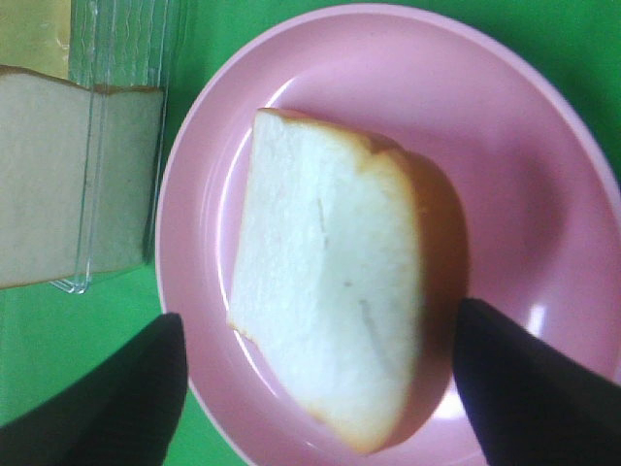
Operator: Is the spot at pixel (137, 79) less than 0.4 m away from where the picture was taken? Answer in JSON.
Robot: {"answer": true}
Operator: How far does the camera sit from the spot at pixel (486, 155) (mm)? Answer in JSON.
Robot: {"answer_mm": 181}
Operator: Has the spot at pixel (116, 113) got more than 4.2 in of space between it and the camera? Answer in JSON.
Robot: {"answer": true}
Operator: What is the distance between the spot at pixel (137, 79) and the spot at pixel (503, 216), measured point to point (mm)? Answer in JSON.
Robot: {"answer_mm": 220}
